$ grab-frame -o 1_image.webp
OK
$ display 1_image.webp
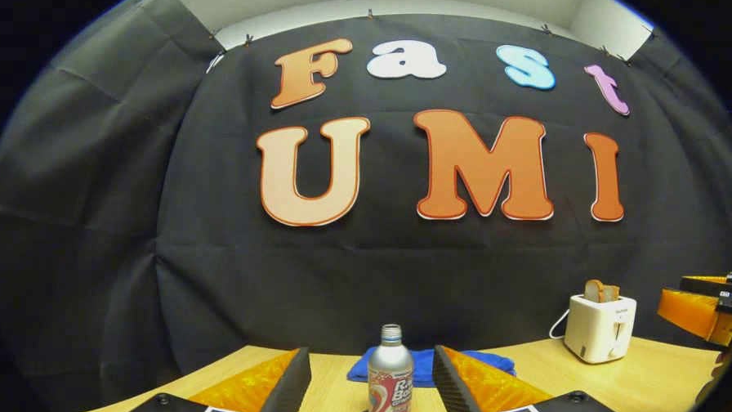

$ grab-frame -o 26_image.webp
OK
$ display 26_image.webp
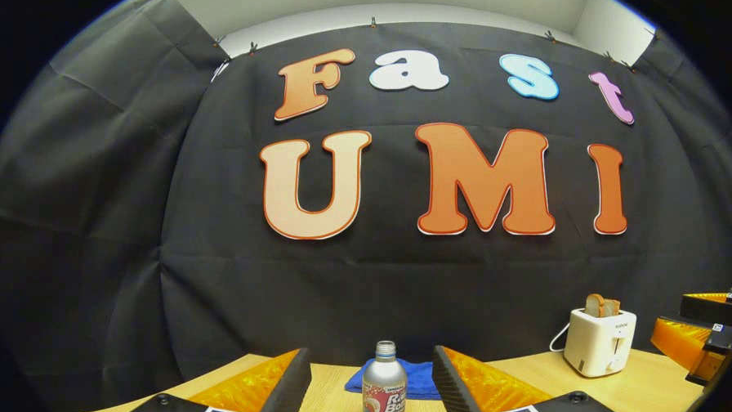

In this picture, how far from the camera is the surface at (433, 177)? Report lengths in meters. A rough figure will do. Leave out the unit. 0.65
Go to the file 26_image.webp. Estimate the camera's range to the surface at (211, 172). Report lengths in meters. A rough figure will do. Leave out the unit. 0.75
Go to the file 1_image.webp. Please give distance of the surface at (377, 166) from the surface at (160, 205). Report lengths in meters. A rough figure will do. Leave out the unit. 0.69
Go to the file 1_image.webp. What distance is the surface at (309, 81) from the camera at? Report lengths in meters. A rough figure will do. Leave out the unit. 0.78
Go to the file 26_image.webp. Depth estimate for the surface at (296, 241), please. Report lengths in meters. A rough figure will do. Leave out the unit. 0.66
